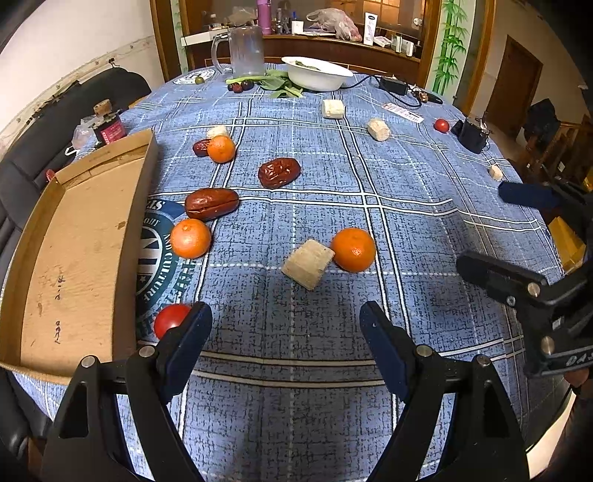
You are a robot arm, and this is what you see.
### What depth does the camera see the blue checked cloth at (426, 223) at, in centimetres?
About 20 cm.

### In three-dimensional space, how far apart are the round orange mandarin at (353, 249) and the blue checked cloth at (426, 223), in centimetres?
About 11 cm.

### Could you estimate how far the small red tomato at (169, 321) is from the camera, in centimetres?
About 12 cm.

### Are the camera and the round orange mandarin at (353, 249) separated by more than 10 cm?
Yes.

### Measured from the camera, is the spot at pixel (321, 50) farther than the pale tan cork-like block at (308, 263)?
Yes.

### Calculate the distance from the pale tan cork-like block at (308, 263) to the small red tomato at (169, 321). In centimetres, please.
About 10 cm.

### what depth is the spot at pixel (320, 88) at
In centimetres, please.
About 37 cm.

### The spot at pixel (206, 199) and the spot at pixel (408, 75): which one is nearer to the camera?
The spot at pixel (206, 199).

